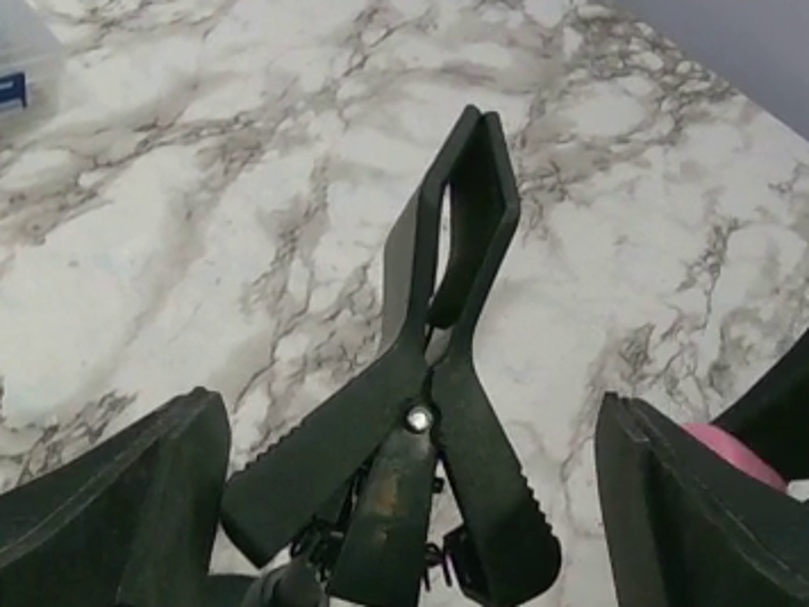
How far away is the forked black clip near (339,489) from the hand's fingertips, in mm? My estimate: 19 mm.
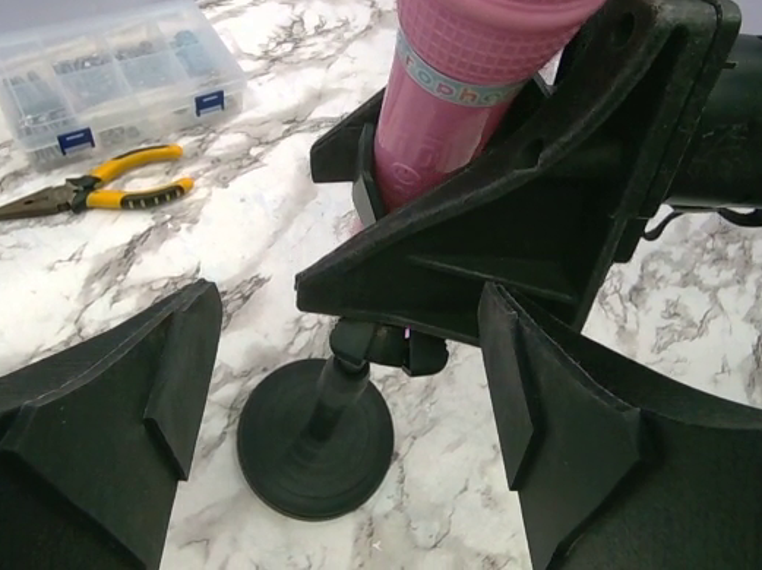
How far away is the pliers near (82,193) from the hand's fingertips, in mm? My estimate: 395 mm.
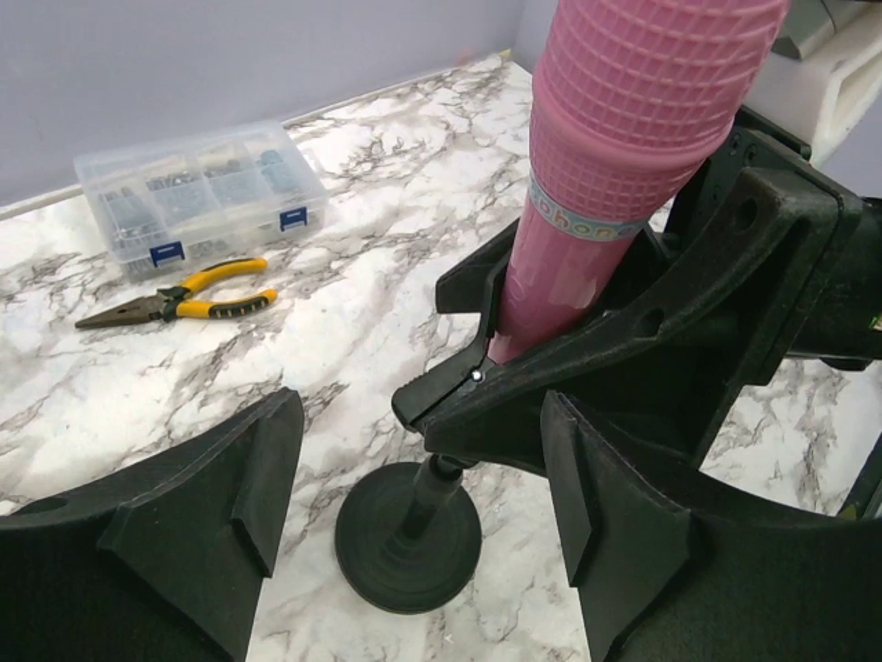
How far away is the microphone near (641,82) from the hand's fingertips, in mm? My estimate: 93 mm.
